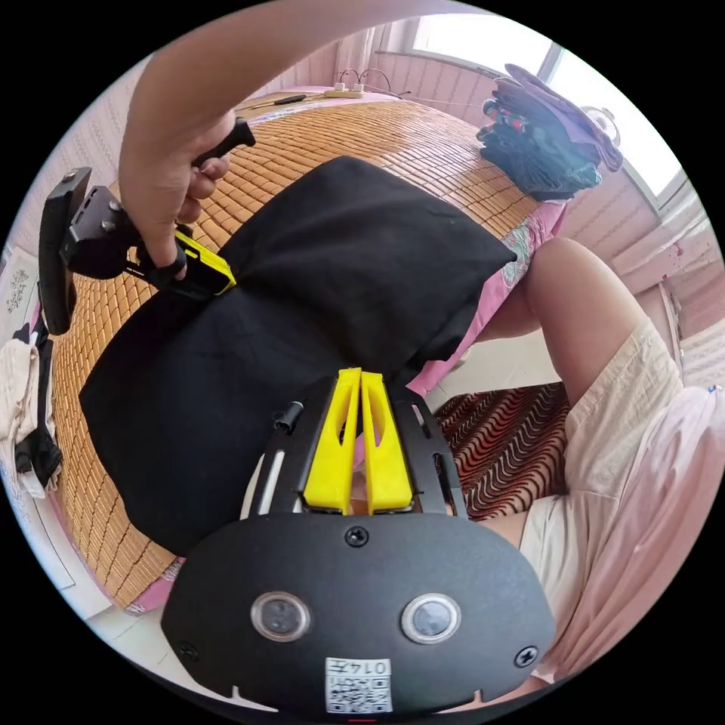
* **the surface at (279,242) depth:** 186 millimeters
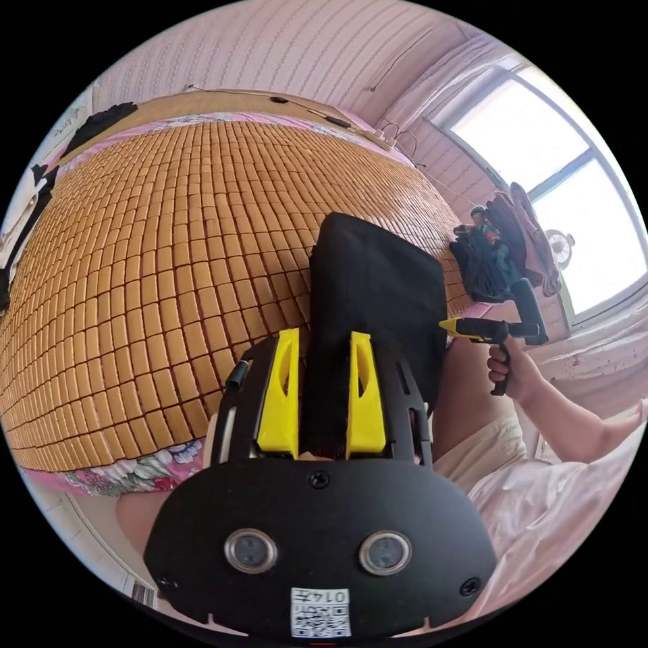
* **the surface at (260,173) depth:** 303 millimeters
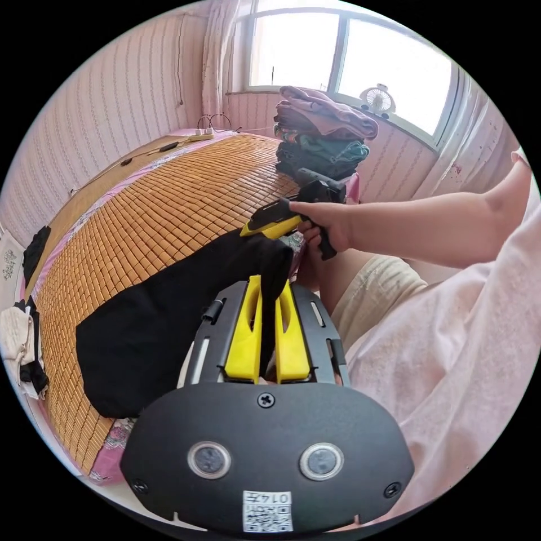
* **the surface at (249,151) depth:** 687 millimeters
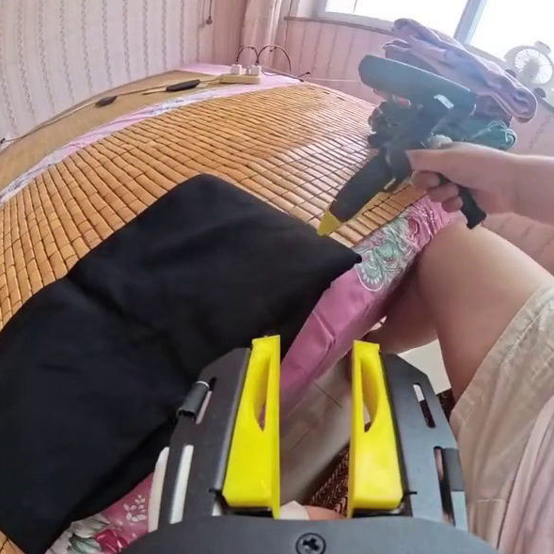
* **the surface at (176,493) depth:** 52 millimeters
